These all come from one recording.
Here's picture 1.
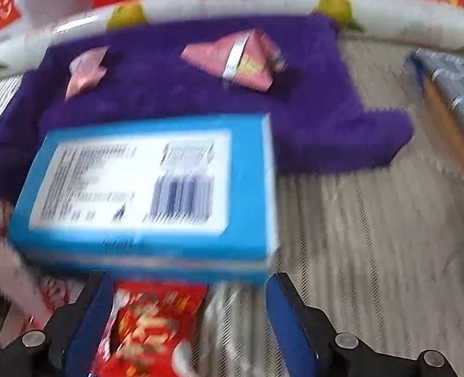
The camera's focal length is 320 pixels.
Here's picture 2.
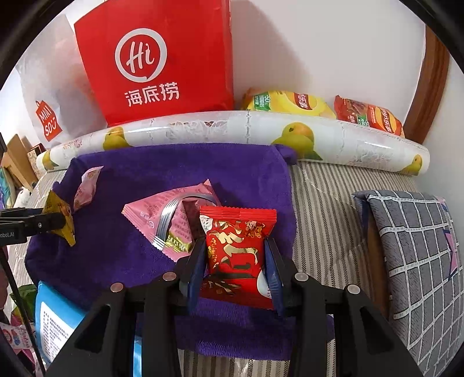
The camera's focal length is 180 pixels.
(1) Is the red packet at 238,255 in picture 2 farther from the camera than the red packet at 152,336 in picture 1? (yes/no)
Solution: No
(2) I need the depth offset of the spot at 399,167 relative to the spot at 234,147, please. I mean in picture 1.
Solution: Approx. 2.5 in
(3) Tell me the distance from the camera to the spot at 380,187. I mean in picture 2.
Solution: Approx. 8.4 in
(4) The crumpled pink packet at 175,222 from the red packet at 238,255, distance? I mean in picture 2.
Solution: Approx. 2.1 in
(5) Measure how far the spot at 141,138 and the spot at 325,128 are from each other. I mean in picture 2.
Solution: Approx. 9.4 in
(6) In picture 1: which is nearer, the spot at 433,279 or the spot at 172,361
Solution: The spot at 172,361
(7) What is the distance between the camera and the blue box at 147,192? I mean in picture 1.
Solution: Approx. 6.3 in
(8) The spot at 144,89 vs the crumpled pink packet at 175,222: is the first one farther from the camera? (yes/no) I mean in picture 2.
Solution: Yes
